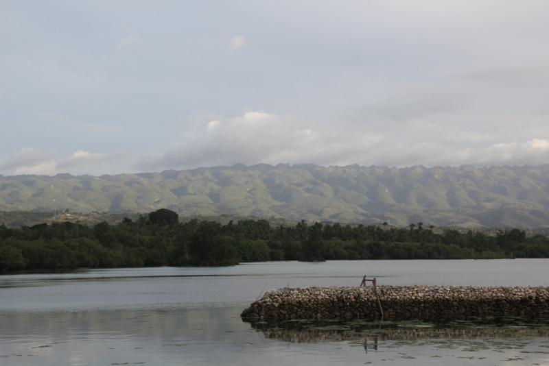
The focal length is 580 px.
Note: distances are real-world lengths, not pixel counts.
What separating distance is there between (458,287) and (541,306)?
580 centimetres

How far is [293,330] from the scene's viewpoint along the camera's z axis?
116 feet

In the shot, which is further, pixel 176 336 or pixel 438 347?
pixel 176 336

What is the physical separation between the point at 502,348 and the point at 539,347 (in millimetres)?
1788

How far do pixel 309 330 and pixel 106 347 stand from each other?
12020 mm

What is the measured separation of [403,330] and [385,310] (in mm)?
7525

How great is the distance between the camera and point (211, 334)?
33.9 metres

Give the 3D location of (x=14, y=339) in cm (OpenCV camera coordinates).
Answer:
(-1447, 874, 3247)

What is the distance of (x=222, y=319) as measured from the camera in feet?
137

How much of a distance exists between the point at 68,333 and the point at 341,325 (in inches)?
664

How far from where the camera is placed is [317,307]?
41688 millimetres

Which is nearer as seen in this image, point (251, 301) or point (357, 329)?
point (357, 329)

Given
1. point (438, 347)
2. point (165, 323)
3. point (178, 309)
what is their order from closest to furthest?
point (438, 347) < point (165, 323) < point (178, 309)

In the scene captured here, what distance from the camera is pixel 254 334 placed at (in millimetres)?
33531

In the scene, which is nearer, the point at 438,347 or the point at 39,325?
the point at 438,347

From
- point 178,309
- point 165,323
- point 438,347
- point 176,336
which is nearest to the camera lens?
point 438,347

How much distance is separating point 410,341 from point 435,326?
21.2 ft

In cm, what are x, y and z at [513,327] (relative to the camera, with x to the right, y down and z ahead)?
(1422, 863, 3466)

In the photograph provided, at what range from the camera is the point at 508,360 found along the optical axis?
24391mm

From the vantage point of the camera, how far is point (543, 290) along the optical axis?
43094mm

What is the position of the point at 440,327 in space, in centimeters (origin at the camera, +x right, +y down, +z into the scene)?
(999, 875, 3512)

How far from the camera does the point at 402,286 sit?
149 feet

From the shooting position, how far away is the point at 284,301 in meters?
41.8
